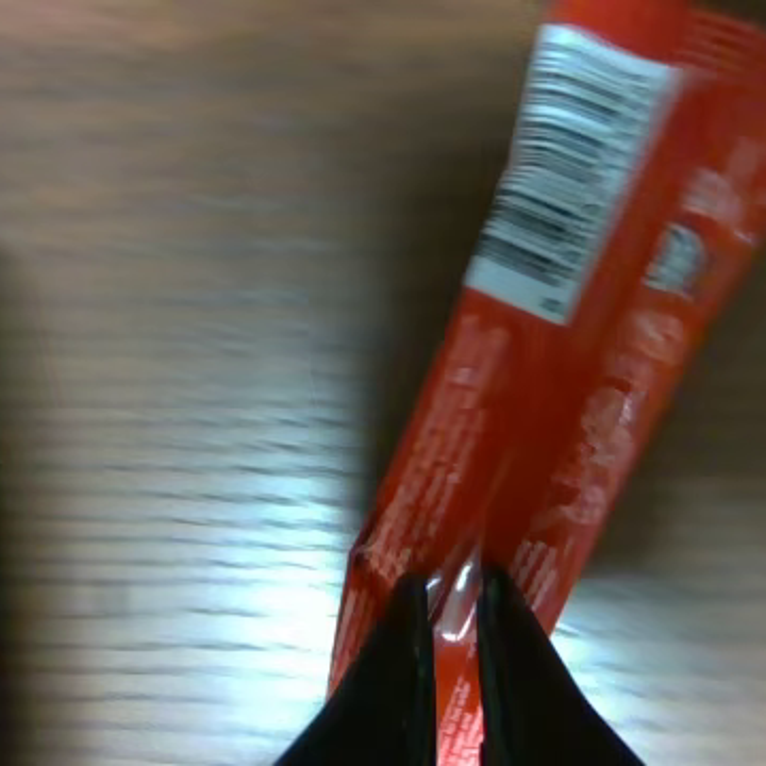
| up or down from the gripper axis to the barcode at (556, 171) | up |
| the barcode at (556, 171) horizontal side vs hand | right |
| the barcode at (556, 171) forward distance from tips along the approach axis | 8 millimeters |
